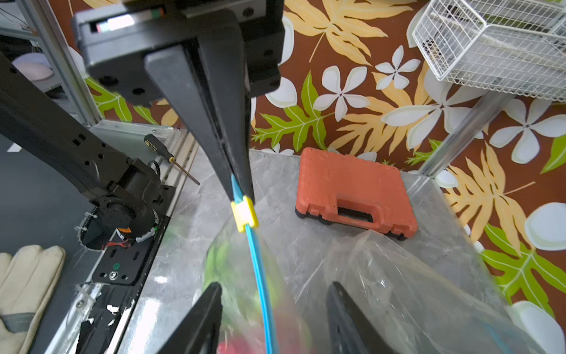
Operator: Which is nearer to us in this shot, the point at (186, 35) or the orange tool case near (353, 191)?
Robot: The point at (186, 35).
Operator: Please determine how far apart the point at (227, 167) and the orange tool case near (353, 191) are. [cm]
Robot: 45.5 cm.
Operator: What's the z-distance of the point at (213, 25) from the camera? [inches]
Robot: 3.8 in.
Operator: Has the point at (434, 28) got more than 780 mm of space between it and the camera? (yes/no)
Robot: No.
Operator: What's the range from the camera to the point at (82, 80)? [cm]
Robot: 50.4 cm.
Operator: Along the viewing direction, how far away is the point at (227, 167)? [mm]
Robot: 106 mm.
